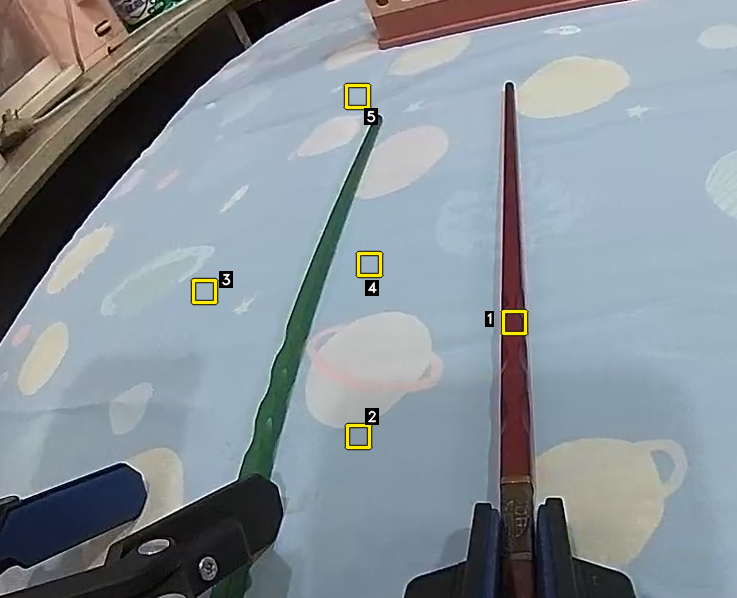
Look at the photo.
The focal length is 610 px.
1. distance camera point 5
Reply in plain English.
Seen from the camera, point 5 lies at a depth of 338 millimeters.
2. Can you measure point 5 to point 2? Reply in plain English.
distance from point 5 to point 2 is roughly 234 millimeters
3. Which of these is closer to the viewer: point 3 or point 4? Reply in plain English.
Comparing point 3 and point 4, the smaller distance from the camera belongs to point 4.
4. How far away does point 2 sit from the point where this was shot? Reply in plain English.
From the viewpoint of this photo, point 2 is 161 millimeters away.
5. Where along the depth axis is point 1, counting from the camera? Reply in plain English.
From where the picture was taken, point 1 is about 158 millimeters away.
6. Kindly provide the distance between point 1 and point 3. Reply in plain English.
Point 1 and point 3 are 149 millimeters apart.
